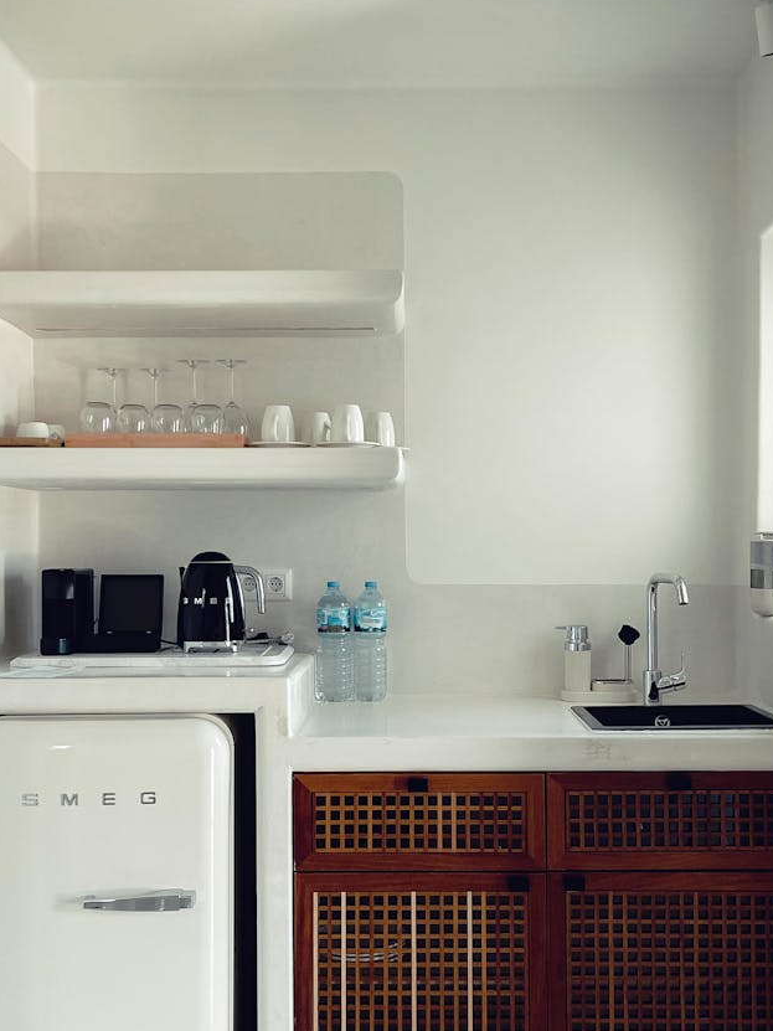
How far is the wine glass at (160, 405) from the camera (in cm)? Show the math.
Endpoints: (162, 367), (165, 436)
Physical size ~ 16.6 cm
Apparent size = sqrt((165 - 162)**2 + (436 - 367)**2) = 69 px
Focal length ~ 1270 px
Distance = focal length * physical size / apparent size = 1270 * 16.6 / 69 = 305.5 cm
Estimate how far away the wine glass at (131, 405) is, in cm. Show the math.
Endpoints: (133, 368), (133, 433)
Physical size ~ 15.8 cm
Apparent size = 433 - 368 = 65 px
Distance = focal length * physical size / apparent size = 1270 * 15.8 / 65 = 308.7 cm
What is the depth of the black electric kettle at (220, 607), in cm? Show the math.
Endpoints: (215, 551), (215, 649)
Physical size ~ 22.8 cm
Apparent size = 649 - 551 = 98 px
Distance = focal length * physical size / apparent size = 1270 * 22.8 / 98 = 295.5 cm
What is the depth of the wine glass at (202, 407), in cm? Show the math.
Endpoints: (202, 360), (202, 435)
Physical size ~ 17.9 cm
Apparent size = 435 - 360 = 75 px
Distance = focal length * physical size / apparent size = 1270 * 17.9 / 75 = 303.1 cm
